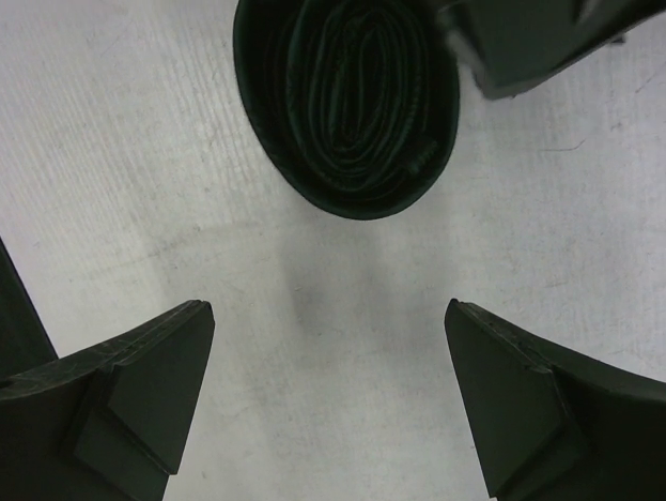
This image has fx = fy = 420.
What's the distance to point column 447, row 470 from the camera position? 25.1 centimeters
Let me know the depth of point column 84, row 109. 20.3 centimeters
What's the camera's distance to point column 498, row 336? 10.6 centimeters
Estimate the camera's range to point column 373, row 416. 24.3 centimeters
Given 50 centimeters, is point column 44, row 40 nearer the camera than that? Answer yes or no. Yes
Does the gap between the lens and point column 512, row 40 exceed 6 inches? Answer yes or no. No
